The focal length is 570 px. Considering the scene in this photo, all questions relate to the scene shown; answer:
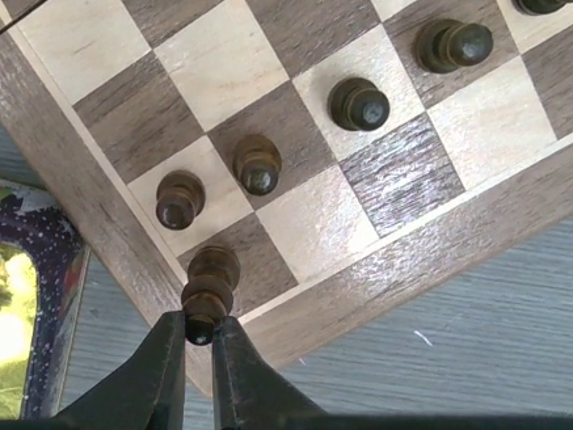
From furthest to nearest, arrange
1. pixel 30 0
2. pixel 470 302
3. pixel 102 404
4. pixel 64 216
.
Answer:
pixel 470 302 > pixel 64 216 > pixel 30 0 > pixel 102 404

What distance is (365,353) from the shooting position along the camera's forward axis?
9.09 inches

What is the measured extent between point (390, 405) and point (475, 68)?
13.6 cm

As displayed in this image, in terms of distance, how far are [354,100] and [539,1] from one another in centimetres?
5.9

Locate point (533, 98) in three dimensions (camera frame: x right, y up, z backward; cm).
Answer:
(7.4, 3.5, -18.6)

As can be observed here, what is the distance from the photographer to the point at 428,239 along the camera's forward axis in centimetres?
19.4

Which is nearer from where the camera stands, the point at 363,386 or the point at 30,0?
the point at 30,0

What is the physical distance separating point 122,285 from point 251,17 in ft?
0.312

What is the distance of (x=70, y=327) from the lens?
20.3cm

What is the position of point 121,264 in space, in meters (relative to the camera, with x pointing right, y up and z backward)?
(-0.056, -0.017, -0.186)

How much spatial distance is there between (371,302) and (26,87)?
133 millimetres

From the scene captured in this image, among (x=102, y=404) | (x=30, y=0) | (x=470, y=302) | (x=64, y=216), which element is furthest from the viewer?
(x=470, y=302)

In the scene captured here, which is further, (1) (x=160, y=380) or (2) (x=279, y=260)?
(2) (x=279, y=260)

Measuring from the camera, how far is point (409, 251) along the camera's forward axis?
0.195 meters

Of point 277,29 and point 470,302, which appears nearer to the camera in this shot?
point 277,29

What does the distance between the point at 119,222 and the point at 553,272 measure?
0.536 ft

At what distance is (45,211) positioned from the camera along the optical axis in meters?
0.181

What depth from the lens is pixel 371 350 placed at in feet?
0.758

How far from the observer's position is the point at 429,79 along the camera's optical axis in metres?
0.181

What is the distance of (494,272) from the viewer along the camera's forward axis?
0.227 metres

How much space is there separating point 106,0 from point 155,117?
0.036 meters

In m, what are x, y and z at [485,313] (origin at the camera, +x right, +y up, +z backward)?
(0.077, -0.039, -0.231)

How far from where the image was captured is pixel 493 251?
198 millimetres
